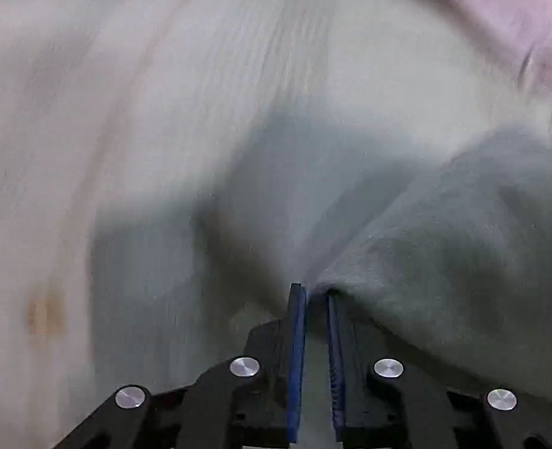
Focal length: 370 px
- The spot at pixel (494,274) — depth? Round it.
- The spot at pixel (494,274) appears at a camera distance of 5 inches.
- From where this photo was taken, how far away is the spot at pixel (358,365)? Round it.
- From the viewpoint of this photo, the spot at pixel (358,365) is 3 inches away.
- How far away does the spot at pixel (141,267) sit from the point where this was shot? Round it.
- The spot at pixel (141,267) lies at roughly 8 inches from the camera.
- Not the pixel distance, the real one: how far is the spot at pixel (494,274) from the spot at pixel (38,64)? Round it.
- Going straight from the spot at pixel (494,274) to the spot at pixel (38,64) covers 14 inches.
